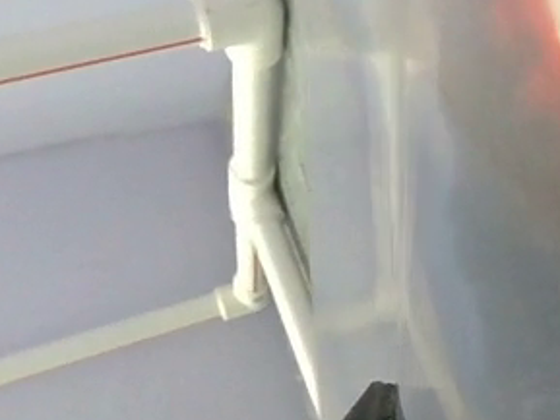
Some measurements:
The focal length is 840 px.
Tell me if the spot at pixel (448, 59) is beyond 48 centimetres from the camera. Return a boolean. false
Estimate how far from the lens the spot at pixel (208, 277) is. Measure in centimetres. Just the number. 85.6
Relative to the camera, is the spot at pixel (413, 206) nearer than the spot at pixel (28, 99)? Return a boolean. true
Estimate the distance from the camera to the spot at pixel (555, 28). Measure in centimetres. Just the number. 22.3
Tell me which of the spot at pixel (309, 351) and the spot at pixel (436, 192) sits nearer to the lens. spot at pixel (436, 192)
